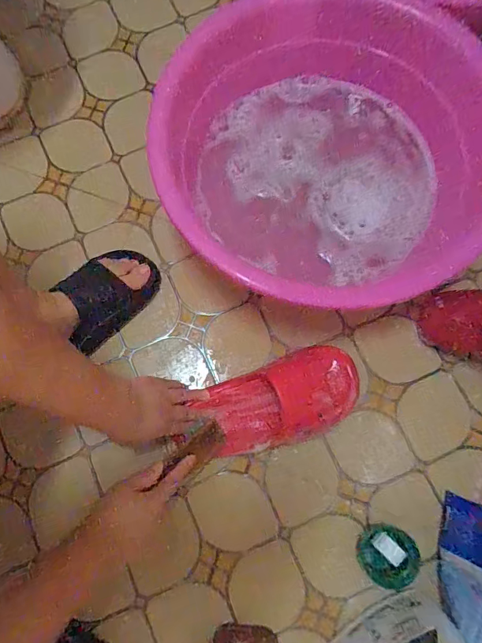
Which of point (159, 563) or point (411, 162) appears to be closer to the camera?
point (159, 563)

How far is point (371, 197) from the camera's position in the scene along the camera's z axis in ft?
2.081

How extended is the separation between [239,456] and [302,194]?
39.1 cm

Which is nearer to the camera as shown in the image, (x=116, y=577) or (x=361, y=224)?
(x=116, y=577)

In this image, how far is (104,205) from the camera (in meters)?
0.671

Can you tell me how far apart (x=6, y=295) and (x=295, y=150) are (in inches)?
18.26

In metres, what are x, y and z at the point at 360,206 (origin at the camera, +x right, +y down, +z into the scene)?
(0.173, -0.168, 0.634)

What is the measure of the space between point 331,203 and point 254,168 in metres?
0.128

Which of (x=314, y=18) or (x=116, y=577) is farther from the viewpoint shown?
(x=314, y=18)

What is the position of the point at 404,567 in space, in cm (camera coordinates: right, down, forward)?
(19.7, 29.9, 53.1)

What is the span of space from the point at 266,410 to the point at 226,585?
236 millimetres

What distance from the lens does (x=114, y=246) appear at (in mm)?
653

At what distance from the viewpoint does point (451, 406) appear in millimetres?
620

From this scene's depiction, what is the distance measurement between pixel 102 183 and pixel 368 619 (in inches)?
28.20

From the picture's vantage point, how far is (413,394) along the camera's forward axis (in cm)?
63.0

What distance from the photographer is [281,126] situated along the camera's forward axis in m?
0.658

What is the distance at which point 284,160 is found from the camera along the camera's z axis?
25.62 inches

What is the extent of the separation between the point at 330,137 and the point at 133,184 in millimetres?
316

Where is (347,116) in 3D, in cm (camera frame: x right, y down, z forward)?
(16.0, -31.2, 66.2)

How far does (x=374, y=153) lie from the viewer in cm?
65.2

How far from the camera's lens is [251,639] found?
51.7 cm
